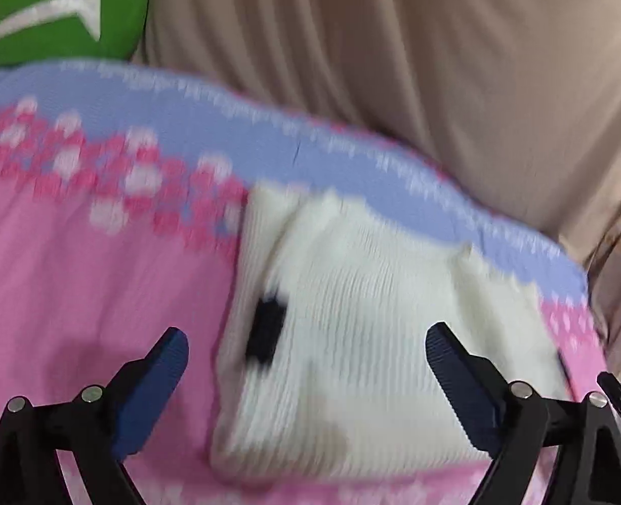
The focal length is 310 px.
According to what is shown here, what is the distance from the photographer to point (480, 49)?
35.9 cm

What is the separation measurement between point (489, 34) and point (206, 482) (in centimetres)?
61.1

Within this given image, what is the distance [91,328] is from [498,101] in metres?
0.623

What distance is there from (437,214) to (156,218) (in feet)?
1.312

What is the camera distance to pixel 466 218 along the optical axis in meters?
0.514

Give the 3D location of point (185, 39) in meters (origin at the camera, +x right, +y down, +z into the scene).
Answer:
(-0.218, -0.372, 0.421)

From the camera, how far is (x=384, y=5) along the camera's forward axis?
1.134 feet

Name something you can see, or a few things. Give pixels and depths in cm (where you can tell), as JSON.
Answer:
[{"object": "green cushion", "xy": [63, 10]}, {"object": "pink blanket", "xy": [53, 289], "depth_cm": 16.1}, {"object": "small white knit garment", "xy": [357, 340]}]

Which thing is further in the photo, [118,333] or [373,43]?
[373,43]

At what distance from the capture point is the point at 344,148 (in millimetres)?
431

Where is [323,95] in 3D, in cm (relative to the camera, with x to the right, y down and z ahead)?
(2.4, -28.3, 51.6)

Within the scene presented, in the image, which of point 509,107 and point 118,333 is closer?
point 118,333

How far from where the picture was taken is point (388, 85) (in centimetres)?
46.0

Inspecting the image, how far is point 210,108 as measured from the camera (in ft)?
1.181

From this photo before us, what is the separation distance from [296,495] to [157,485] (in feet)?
0.277

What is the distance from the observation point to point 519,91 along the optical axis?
397mm

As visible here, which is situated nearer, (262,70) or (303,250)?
(303,250)

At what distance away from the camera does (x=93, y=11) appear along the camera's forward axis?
0.296m
